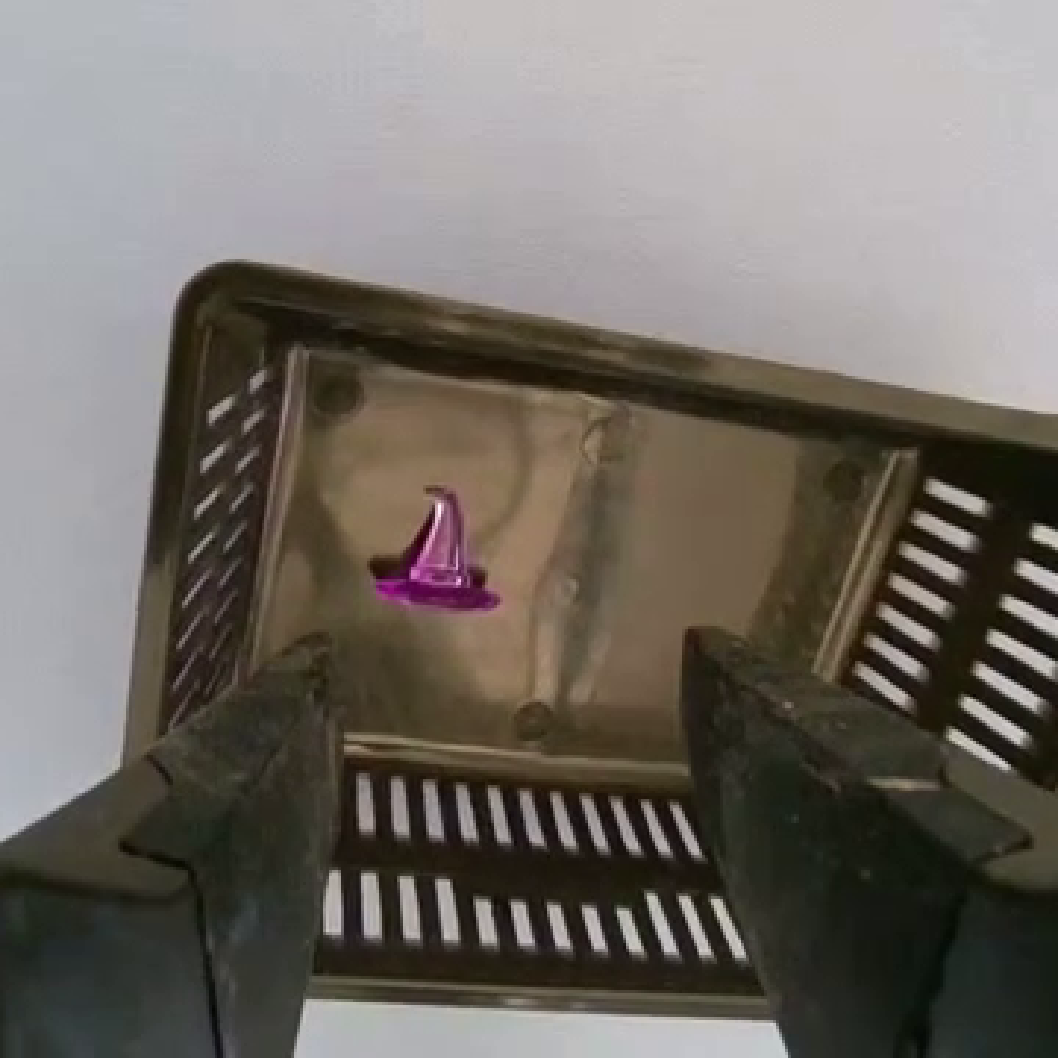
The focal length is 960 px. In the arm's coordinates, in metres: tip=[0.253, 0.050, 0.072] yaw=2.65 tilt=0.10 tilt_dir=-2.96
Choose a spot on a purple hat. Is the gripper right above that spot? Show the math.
Purple hat: pixel (439, 553)
Going straight down, the gripper lands at: (446, 519)
Offset right in the image ~ -0.002 m
Offset up in the image ~ -0.007 m
Image right, in the arm's axes = (cos(yaw), sin(yaw)) = (cos(2.65), sin(2.65)) = (-0.882, 0.472)
Image up, in the arm's axes = (-sin(yaw), cos(yaw)) = (-0.472, -0.882)
Move = offset right * image right + offset up * image up = -0.002 * (-0.882, 0.472) + (-0.007) * (-0.472, -0.882) = (0.005, 0.005) m
Goal = tip + move = (0.253, 0.050) + (0.005, 0.005) = (0.258, 0.055) m
Distance to move = sqrt(0.005**2 + 0.005**2) = 0.007 m
Lined up (within 0.02 m)? 0.007 < 0.02, so yes
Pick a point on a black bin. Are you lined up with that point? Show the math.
Black bin: pixel (659, 621)
Going straight down, the gripper lands at: (446, 519)
Offset right in the image ~ 0.043 m
Offset up in the image ~ -0.023 m
Image right, in the arm's axes = (cos(yaw), sin(yaw)) = (cos(2.65), sin(2.65)) = (-0.882, 0.472)
Image up, in the arm's axes = (-sin(yaw), cos(yaw)) = (-0.472, -0.882)
Move = offset right * image right + offset up * image up = 0.043 * (-0.882, 0.472) + (-0.023) * (-0.472, -0.882) = (-0.027, 0.041) m
Goal = tip + move = (0.253, 0.050) + (-0.027, 0.041) = (0.226, 0.091) m
Distance to move = sqrt((-0.027)**2 + 0.041**2) = 0.049 m
Lined up (within 0.02 m)? 0.049 >= 0.02, so no
